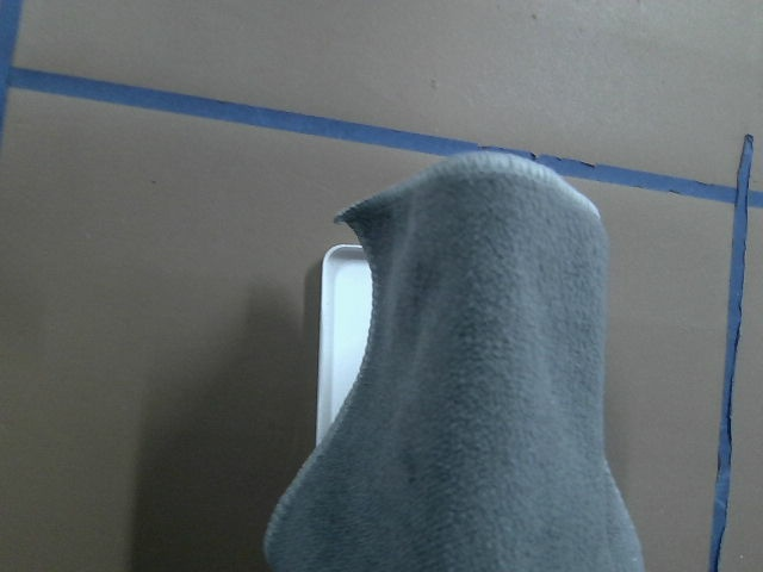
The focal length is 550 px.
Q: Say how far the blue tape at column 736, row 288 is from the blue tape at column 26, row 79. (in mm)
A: About 398mm.
